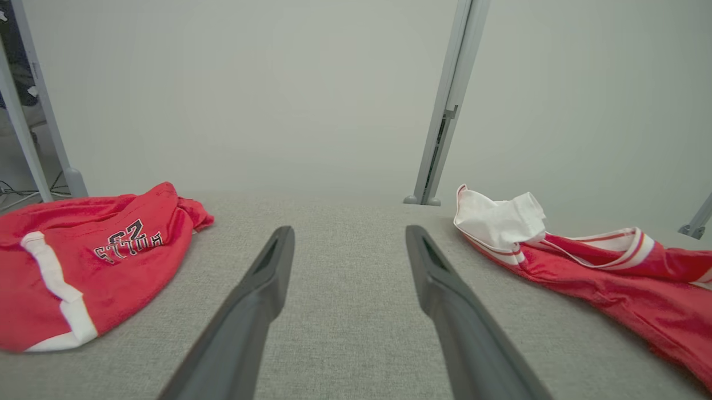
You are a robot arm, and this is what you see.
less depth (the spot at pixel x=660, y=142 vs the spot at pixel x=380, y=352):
the spot at pixel x=380, y=352
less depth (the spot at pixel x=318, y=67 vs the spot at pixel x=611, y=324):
the spot at pixel x=611, y=324
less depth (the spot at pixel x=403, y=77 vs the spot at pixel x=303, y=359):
the spot at pixel x=303, y=359
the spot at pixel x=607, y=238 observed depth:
11.8 in
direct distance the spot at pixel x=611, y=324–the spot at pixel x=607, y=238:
3.8 in
